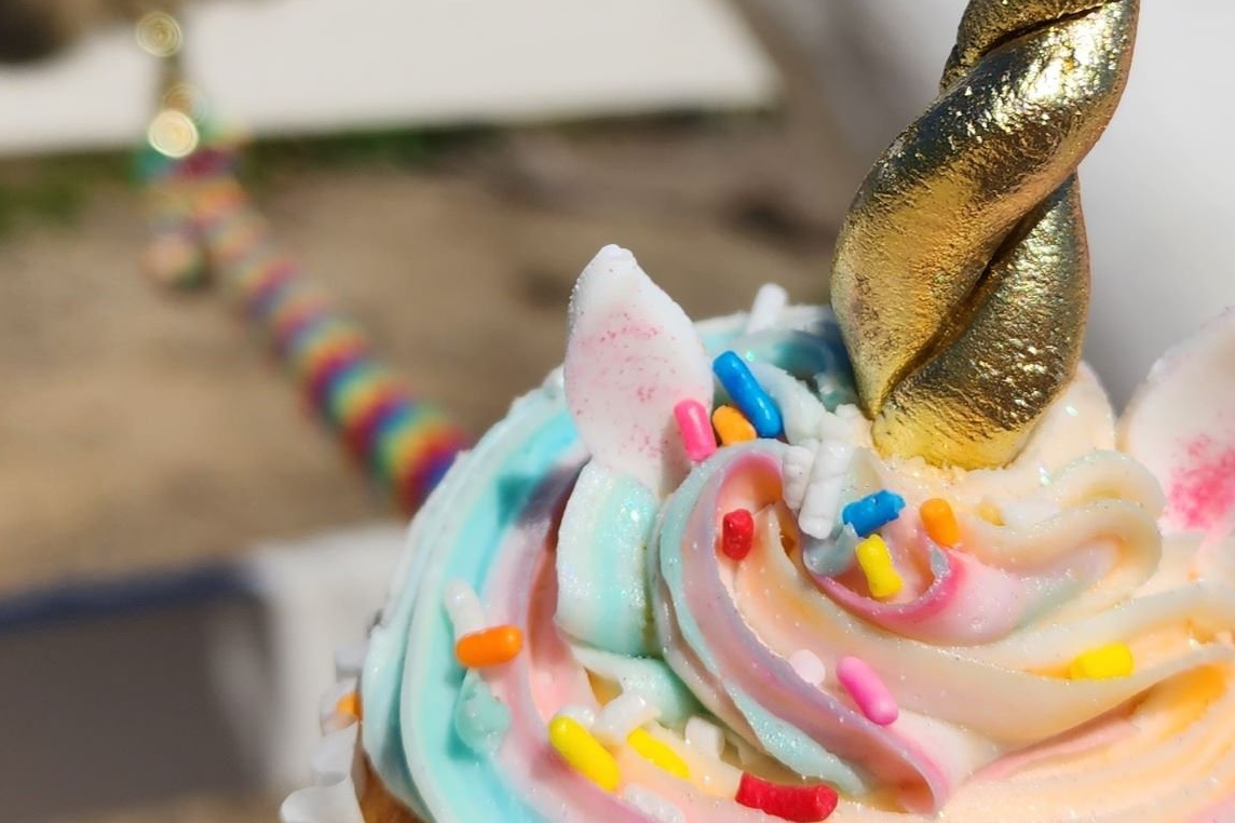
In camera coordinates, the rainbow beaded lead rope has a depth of 153 cm.
